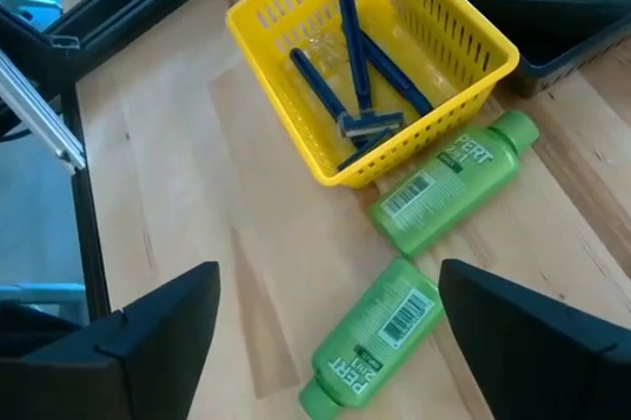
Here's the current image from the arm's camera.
> Suppose the green bottle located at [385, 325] doesn't move. Would the gripper need to move left to come in line with it?
No
> Should the yellow tray located at [438, 38] go left or right, in this view, to end up in line with the gripper?
left
> in the photo, does the yellow tray located at [438, 38] have to go down or up to get to the green bottle?
down
